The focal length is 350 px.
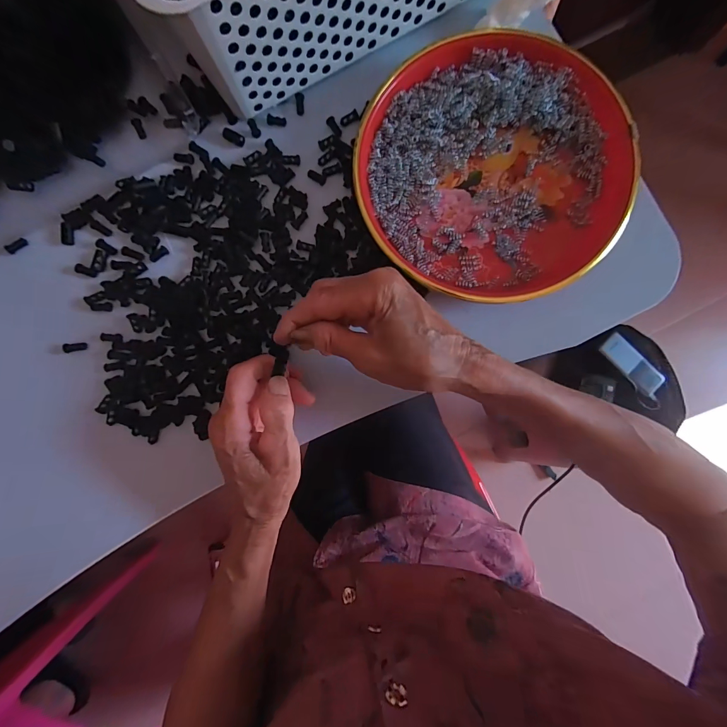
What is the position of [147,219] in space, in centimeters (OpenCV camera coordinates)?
(-19.0, -12.6, 31.1)

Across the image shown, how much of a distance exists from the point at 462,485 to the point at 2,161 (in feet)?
1.853

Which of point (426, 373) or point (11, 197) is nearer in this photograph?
point (426, 373)

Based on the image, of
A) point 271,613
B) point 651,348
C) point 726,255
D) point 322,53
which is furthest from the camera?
point 726,255

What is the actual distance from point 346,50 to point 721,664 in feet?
1.586

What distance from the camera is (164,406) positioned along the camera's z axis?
0.299 metres

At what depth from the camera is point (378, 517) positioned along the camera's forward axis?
17.20 inches

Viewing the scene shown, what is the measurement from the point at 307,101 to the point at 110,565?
94.3 centimetres

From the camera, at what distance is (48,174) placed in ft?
1.008

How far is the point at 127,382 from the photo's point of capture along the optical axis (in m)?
0.301

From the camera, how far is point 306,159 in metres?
0.313

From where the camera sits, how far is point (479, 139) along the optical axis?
302mm

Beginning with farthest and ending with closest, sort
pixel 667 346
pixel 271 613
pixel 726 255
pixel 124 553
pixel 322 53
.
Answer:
pixel 667 346
pixel 726 255
pixel 124 553
pixel 271 613
pixel 322 53

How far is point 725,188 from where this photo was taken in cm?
127.7

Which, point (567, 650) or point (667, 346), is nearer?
point (567, 650)

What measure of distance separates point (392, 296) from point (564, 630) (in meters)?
0.215

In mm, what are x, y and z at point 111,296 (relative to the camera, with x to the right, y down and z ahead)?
(-218, -58, 306)

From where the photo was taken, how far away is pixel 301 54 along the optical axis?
279 mm

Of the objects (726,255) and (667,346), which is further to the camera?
(667,346)

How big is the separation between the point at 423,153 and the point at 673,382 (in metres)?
0.692

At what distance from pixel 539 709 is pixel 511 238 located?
1.024 ft

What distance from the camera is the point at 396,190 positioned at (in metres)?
0.302

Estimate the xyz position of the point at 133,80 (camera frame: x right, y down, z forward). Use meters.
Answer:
(-0.202, -0.249, 0.311)
